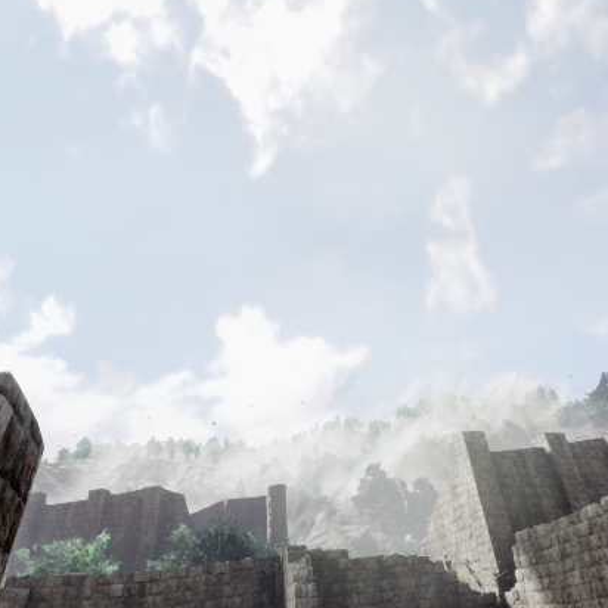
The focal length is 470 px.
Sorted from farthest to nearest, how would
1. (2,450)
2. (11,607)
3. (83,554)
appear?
(83,554), (11,607), (2,450)

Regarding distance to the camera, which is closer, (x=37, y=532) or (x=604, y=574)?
(x=604, y=574)

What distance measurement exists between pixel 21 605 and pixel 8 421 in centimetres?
1980

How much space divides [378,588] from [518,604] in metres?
5.78

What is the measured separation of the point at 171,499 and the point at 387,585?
25443 mm

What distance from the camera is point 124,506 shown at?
42.0 meters

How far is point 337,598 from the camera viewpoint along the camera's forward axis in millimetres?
20951

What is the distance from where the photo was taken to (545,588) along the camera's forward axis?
61.5 feet

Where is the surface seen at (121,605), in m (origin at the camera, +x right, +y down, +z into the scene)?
(-6.51, 10.95, 19.96)

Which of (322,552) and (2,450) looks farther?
(322,552)

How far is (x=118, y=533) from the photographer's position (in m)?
41.2

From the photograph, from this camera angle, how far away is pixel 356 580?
21366 mm

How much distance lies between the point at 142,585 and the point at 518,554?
15047mm

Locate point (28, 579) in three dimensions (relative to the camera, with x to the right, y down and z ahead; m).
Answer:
(-9.79, 9.79, 19.85)

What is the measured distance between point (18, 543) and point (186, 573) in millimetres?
26966

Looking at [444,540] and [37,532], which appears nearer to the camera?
[444,540]

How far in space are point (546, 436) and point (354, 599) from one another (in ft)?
43.1

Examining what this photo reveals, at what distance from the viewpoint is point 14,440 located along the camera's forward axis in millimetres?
3794

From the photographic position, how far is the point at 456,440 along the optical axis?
84.5 ft

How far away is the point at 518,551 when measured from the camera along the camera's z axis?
67.0 ft

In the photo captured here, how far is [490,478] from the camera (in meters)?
24.2

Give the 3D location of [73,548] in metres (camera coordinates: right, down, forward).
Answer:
(-13.95, 14.79, 33.28)

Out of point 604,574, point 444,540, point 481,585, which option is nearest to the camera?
point 604,574
